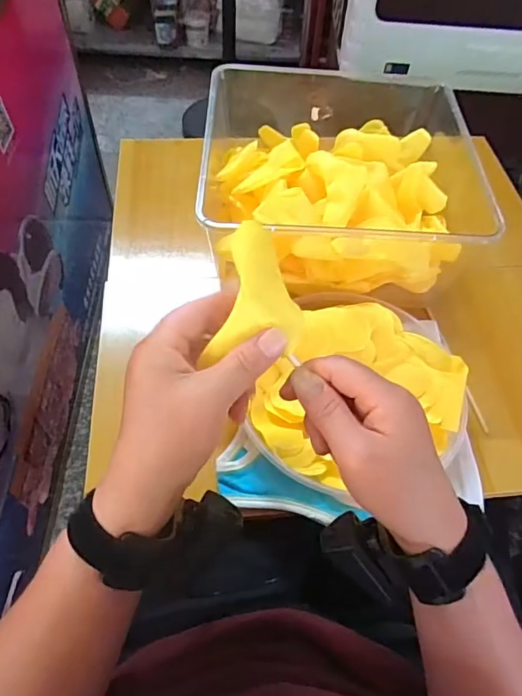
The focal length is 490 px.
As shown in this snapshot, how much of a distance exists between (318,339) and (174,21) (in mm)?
1451

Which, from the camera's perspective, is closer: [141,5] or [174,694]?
[174,694]

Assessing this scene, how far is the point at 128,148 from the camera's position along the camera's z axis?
0.722 meters

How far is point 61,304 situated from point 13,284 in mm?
198

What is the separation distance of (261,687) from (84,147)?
98.6 cm

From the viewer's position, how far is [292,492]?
1.519ft

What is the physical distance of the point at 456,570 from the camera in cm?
28.1

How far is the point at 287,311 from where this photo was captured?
30.3 centimetres

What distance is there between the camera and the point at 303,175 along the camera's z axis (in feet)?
1.855

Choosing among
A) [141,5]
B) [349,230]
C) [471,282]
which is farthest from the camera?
[141,5]

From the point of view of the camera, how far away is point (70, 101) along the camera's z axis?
91.7 cm

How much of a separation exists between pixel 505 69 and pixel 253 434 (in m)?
1.183

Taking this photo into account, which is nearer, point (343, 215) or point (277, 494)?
point (277, 494)

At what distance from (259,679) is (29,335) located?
2.016 feet

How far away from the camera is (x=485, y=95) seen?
1220mm

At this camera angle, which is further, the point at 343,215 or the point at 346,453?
the point at 343,215

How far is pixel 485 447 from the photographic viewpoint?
499mm

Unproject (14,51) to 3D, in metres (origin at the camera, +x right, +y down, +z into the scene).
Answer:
(-0.339, -0.408, 0.673)

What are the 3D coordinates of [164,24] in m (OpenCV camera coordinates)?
(-0.298, -0.997, 1.503)

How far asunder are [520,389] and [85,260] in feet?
2.618

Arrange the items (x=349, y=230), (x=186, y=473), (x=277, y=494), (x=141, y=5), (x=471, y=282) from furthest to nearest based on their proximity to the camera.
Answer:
(x=141, y=5)
(x=471, y=282)
(x=349, y=230)
(x=277, y=494)
(x=186, y=473)

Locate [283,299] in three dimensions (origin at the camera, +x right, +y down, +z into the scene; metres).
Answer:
(0.014, -0.030, 0.302)

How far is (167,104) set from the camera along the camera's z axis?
1568 mm
